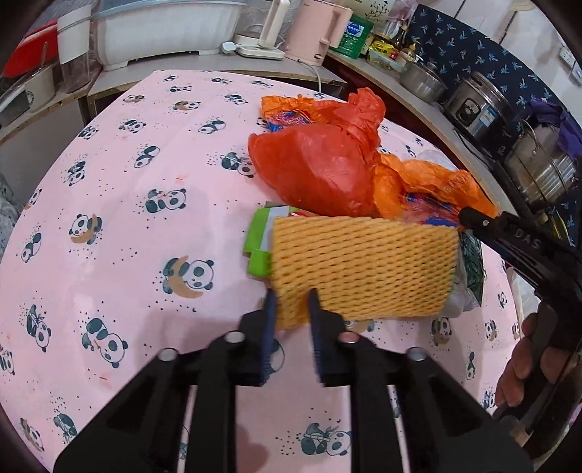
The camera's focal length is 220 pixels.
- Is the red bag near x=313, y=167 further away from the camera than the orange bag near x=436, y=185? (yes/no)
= No.
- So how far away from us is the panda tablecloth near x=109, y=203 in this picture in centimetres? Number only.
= 13.8
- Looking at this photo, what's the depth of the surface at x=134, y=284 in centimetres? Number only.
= 11.7
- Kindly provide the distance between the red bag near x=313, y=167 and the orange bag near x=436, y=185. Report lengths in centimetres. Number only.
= 14.0
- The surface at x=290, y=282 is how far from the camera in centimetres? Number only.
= 12.4
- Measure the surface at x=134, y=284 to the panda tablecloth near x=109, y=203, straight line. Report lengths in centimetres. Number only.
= 7.8
